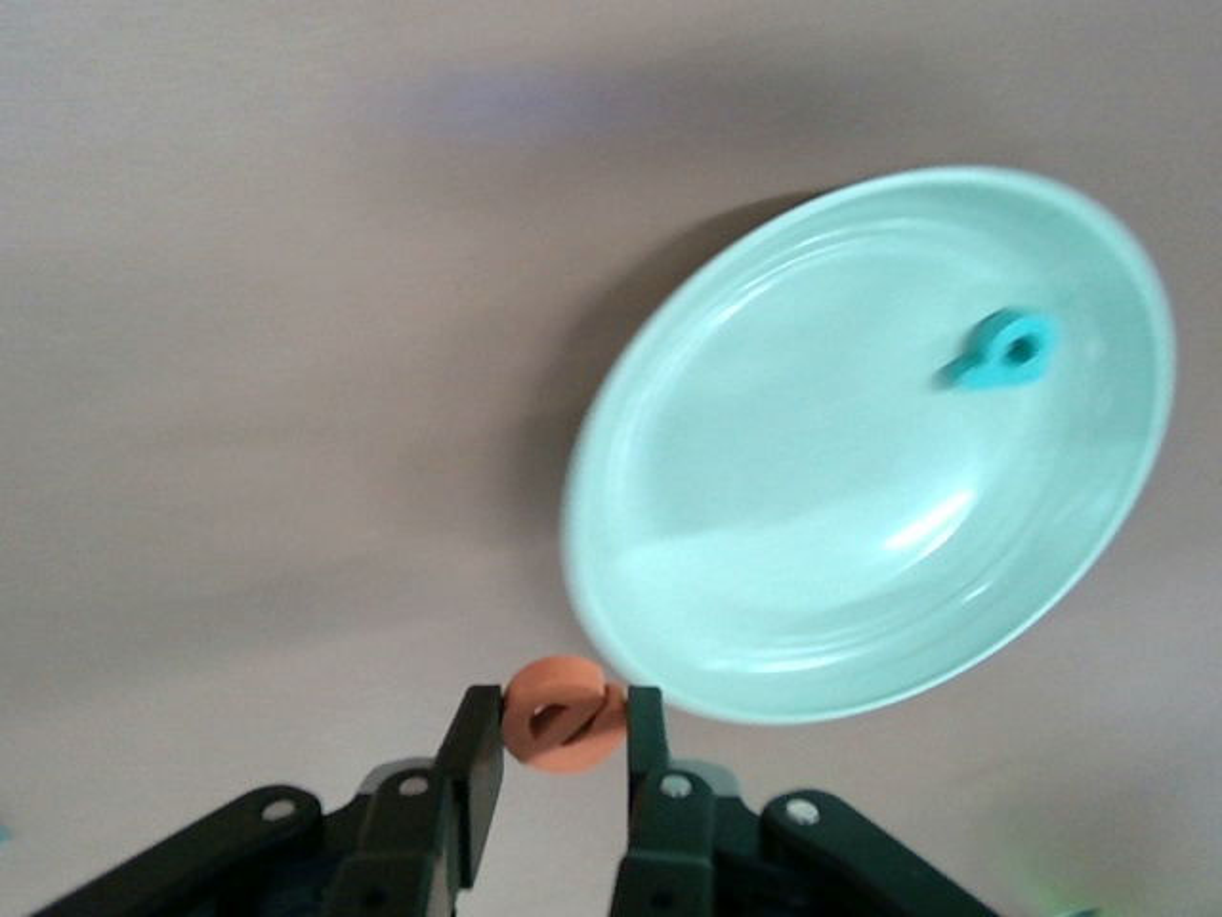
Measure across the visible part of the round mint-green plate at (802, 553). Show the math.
True size ≈ 19.6 cm
Edge pixels: (588, 632), (1146, 260)
Size in pixels = sqrt((1146 - 588)^2 + (632 - 260)^2) = 671 px
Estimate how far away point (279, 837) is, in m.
0.10
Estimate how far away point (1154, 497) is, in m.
0.29
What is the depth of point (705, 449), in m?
0.24
